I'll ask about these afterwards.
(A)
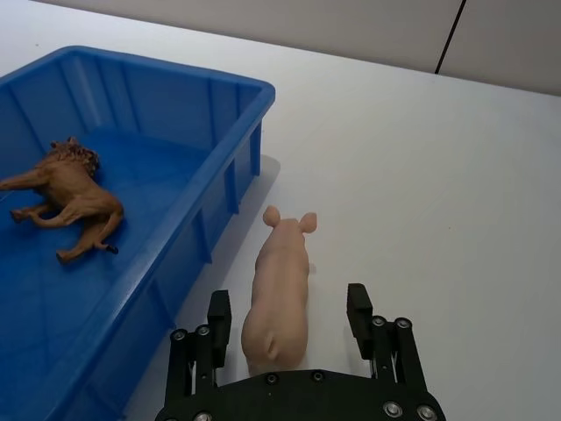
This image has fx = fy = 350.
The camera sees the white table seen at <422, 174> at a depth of 31 centimeters.
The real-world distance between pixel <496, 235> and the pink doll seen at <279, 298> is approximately 20 centimeters.
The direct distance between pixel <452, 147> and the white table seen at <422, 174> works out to 6 centimeters.
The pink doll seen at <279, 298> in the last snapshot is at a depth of 16 centimeters.
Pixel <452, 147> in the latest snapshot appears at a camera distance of 34 centimeters.
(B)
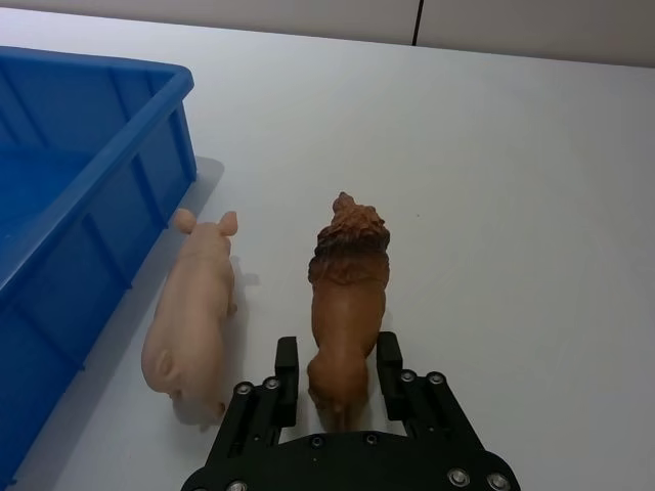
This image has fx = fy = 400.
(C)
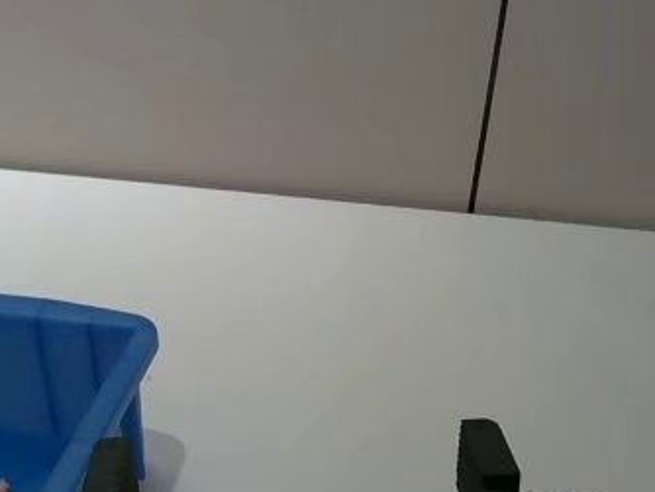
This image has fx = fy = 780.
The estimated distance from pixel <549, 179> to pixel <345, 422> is 26 centimeters.
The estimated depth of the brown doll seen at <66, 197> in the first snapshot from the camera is 23 centimeters.
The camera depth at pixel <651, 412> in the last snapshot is 39 centimeters.
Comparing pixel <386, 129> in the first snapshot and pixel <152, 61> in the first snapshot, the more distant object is pixel <386, 129> in the first snapshot.
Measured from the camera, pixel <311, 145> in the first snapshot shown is 33 centimeters away.
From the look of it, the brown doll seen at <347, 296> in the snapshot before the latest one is 16 centimeters from the camera.
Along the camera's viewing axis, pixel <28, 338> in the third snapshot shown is 32 centimeters out.
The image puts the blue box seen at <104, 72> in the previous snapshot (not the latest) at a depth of 25 centimeters.
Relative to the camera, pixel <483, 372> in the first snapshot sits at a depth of 19 centimeters.
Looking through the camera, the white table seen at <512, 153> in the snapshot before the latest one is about 32 centimeters away.
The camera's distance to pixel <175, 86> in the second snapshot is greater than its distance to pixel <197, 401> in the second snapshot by 8 centimeters.
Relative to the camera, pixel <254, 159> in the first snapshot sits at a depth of 28 centimeters.
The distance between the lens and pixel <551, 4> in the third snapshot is 48 centimeters.
